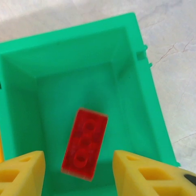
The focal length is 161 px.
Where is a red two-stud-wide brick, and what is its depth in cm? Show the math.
Position in the image: (84, 143)
Edge pixels: (76, 176), (94, 111)
Size in the image = sqrt((94 - 76)^2 + (176 - 111)^2) = 67 px
Real size ≈ 6.0 cm
Depth = focal length * real size / size in the image = 161 * 6.0 / 67 = 14.4 cm
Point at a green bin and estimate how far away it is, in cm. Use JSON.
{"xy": [20, 106], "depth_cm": 14.4}
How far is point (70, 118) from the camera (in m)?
0.193
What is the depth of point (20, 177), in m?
0.063
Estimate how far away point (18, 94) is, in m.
0.144
